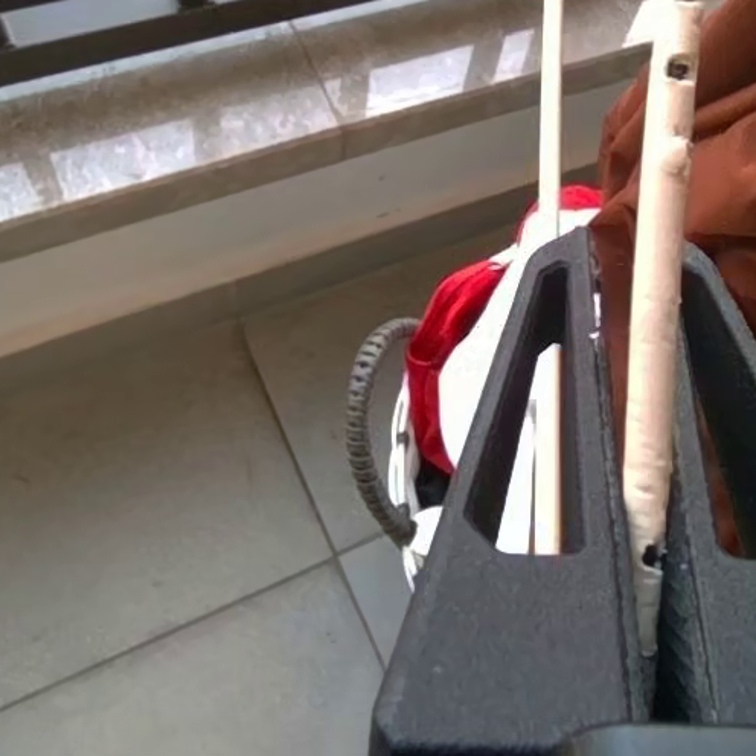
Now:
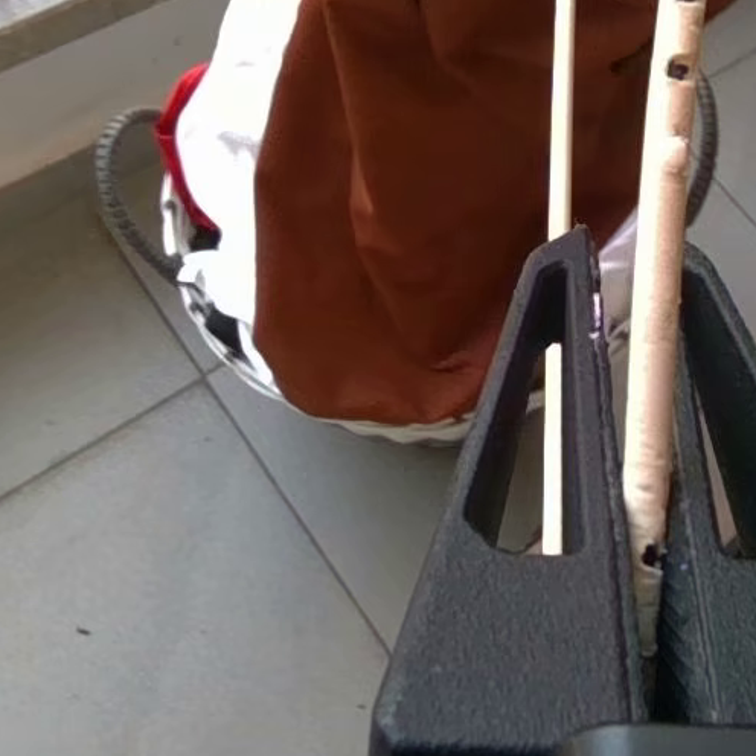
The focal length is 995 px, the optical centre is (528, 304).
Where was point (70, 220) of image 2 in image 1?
[215, 341]
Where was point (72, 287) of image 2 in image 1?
[207, 424]
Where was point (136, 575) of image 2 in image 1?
out of view
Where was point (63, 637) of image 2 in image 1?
out of view
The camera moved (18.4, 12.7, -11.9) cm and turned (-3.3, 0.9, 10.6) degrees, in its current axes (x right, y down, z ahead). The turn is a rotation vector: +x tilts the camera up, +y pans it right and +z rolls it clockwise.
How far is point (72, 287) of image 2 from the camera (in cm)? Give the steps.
Same point in image 1: (207, 424)
Lens distortion: small
Corrected for the turn = (207, 424) rotated by (3.3, -0.9, -10.6) degrees = (214, 425)
Parallax in x = 214 - 72 = 142 px
Pixels from centre = 214 - 528 = -314 px
Depth = (focal length * move right - pixels from centre * move ahead) / parallax = (995 * 18.4 - (-314) * (-11.9)) / 142 = (18308 - 3736.6) / 142 = 14571.4 / 142 = 102.6 cm
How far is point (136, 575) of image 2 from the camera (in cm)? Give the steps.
Same point in image 1: out of view, so can't triangulate
Depth by eye ~ 91.8 cm
